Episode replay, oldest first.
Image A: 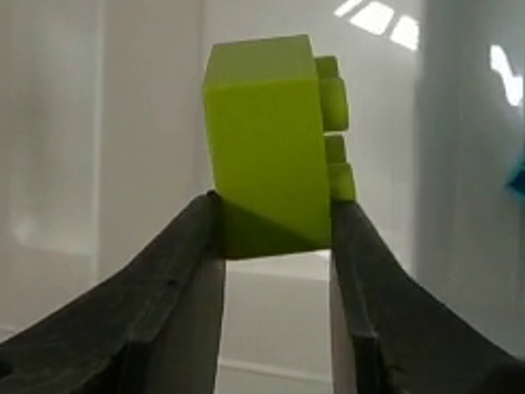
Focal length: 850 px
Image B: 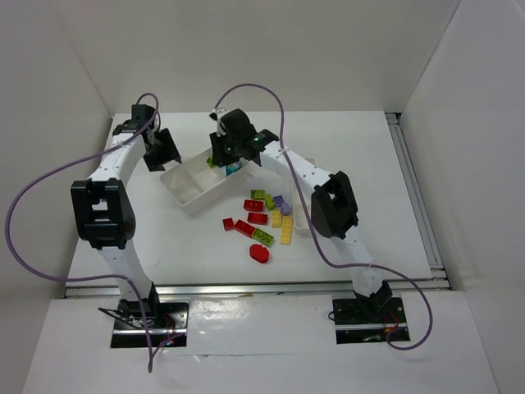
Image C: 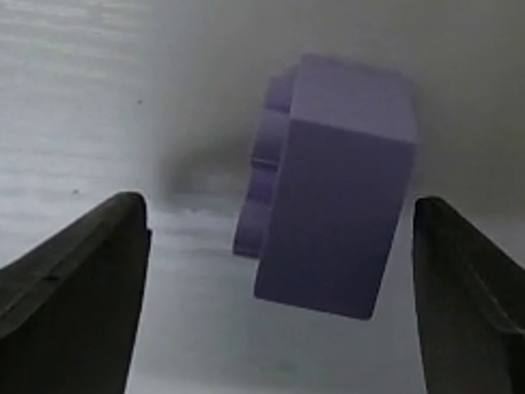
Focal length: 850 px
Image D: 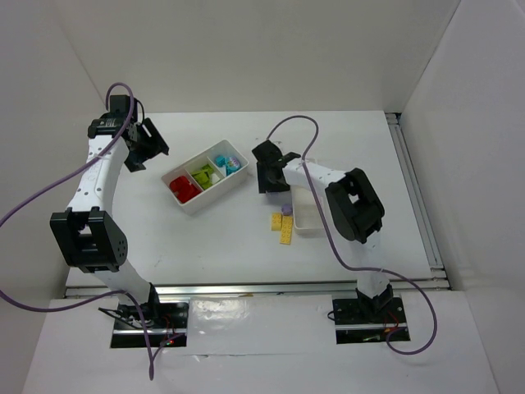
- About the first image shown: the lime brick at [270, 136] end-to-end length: 40 millimeters
